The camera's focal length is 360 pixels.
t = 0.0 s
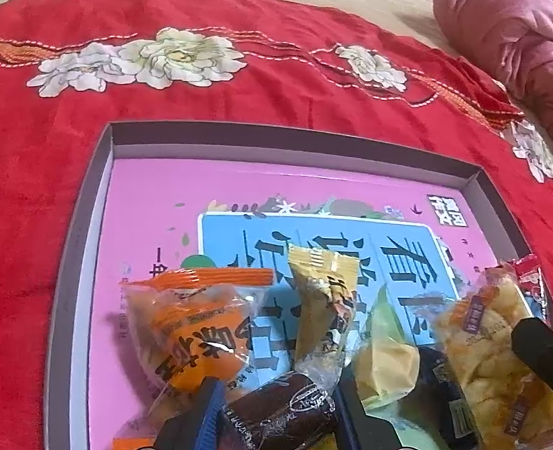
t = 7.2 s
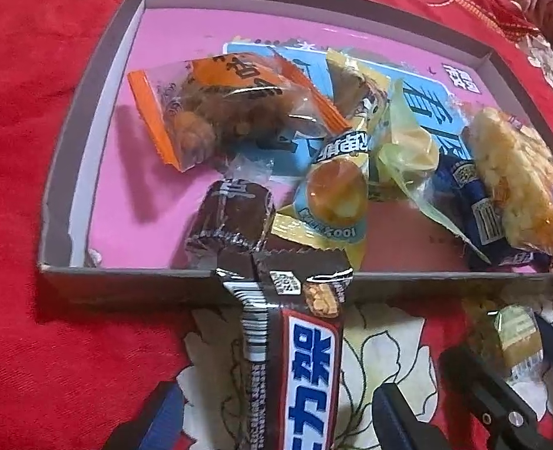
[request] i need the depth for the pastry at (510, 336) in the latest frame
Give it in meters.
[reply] Around 0.134 meters
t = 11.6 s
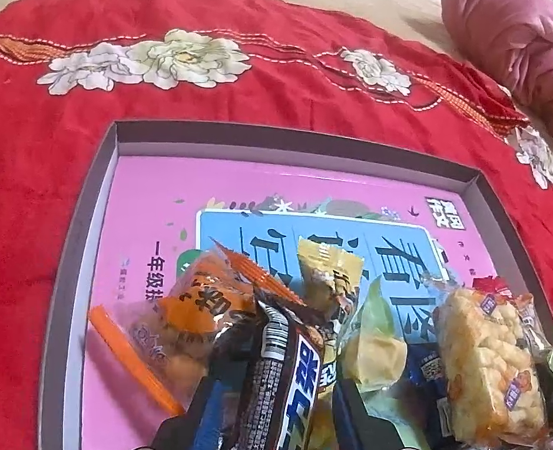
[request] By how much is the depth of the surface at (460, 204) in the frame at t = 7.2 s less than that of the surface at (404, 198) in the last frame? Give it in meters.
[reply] 0.104 meters
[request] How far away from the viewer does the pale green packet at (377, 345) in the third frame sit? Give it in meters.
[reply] Around 0.156 meters
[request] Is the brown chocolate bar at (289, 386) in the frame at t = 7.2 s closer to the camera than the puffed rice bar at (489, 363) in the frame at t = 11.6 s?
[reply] Yes
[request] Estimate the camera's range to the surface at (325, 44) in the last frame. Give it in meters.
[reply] Around 0.423 meters
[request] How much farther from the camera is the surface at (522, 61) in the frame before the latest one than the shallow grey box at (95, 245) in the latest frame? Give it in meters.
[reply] 0.168 meters
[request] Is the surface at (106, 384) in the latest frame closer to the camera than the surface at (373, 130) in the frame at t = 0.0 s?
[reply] Yes
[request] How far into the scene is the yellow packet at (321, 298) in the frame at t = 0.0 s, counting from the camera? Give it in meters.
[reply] Around 0.158 meters
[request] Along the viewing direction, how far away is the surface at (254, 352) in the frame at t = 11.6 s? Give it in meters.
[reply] Around 0.126 meters
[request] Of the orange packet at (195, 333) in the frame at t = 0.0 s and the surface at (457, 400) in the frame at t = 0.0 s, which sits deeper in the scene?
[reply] The surface at (457, 400) in the frame at t = 0.0 s
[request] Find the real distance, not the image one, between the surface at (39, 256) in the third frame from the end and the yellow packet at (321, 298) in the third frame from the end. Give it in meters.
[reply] Around 0.150 meters
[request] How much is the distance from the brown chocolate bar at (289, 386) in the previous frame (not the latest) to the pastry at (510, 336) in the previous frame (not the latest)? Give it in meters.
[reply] Around 0.110 meters
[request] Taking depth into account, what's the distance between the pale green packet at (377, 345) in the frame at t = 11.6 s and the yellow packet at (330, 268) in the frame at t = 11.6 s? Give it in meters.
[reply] Around 0.043 meters
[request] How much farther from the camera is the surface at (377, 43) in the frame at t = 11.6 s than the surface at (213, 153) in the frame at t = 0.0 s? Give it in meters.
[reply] 0.233 meters
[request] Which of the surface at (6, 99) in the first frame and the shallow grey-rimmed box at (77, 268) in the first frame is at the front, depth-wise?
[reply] The shallow grey-rimmed box at (77, 268) in the first frame
